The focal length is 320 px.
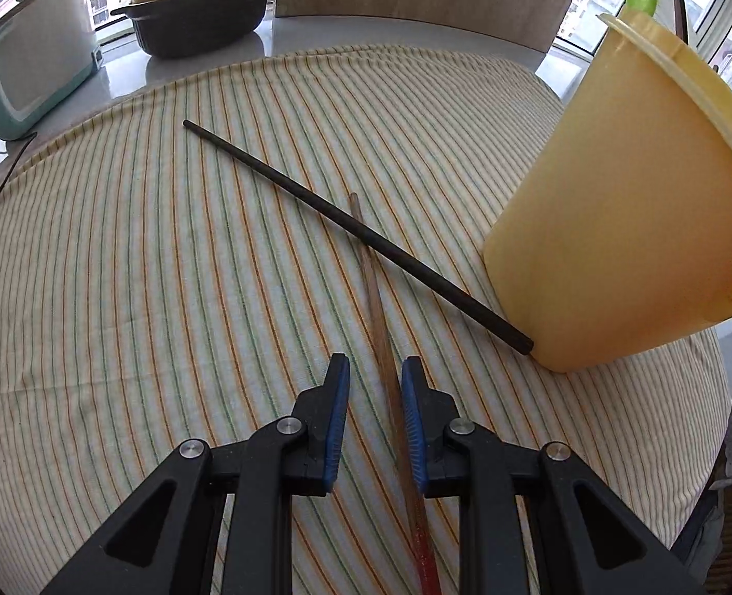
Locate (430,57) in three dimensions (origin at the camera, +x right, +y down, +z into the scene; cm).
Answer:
(6.7, -25.3, 26.3)

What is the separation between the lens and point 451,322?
0.472 feet

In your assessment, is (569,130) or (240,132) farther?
(240,132)

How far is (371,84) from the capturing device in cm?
21.6

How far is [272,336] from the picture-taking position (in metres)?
0.13

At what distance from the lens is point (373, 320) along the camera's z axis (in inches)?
5.37

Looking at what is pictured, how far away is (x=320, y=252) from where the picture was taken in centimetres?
14.7

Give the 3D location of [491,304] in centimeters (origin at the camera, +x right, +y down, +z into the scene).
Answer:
(6.3, 0.4, 15.2)

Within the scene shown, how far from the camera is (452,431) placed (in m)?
0.08

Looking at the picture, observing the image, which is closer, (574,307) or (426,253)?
(574,307)

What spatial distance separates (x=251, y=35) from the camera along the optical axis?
0.813ft

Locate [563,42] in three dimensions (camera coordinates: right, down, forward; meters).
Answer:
(0.522, -0.667, 0.513)

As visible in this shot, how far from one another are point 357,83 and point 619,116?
0.21m

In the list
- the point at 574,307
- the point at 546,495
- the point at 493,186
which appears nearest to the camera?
the point at 546,495

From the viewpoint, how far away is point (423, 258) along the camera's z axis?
156mm

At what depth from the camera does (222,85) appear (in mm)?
190

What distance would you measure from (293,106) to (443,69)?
17.2 cm

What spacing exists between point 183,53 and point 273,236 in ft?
0.86

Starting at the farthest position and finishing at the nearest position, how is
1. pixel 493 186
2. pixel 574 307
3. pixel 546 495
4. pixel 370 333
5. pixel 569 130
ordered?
1. pixel 493 186
2. pixel 370 333
3. pixel 574 307
4. pixel 569 130
5. pixel 546 495

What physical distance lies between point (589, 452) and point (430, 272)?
0.13m

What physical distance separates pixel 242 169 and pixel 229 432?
0.441ft

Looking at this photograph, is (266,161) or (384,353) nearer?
(384,353)

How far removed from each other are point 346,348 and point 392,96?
0.20 meters
